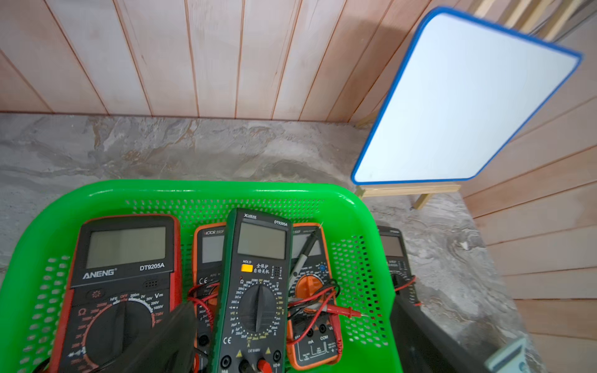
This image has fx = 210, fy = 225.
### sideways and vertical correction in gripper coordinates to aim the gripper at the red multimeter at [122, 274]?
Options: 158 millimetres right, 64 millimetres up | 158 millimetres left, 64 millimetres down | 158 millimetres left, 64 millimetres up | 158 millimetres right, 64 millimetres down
158 millimetres left, 64 millimetres down

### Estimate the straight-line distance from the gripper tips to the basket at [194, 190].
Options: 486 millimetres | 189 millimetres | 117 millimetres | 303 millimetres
189 millimetres

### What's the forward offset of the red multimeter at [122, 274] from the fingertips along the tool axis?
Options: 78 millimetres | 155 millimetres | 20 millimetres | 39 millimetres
78 millimetres

